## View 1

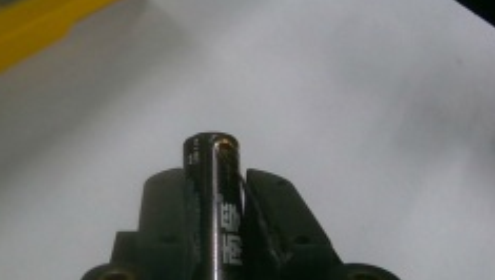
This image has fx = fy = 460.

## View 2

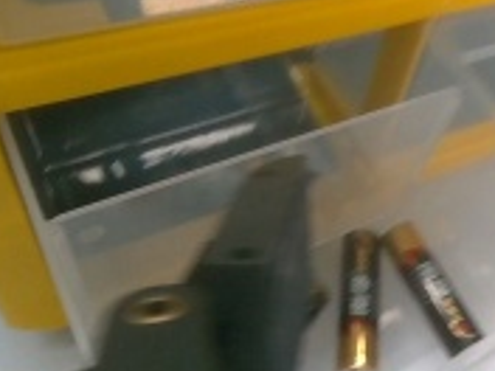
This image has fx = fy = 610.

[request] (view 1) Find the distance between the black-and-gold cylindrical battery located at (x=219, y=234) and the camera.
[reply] About 8.9 centimetres.
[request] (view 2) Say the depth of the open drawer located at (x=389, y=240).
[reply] About 21.4 centimetres.
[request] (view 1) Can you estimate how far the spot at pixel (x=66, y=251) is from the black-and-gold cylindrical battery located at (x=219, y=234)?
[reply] About 13.0 centimetres, straight-line.
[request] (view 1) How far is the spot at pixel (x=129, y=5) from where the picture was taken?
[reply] That's 29.7 centimetres.
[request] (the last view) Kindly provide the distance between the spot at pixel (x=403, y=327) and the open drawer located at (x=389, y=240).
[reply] Roughly 4.3 centimetres in a straight line.
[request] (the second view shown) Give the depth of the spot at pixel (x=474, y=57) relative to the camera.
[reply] The spot at pixel (x=474, y=57) sits about 18.8 centimetres away.
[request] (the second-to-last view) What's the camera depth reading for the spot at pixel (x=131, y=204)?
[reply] 21.7 centimetres or so.
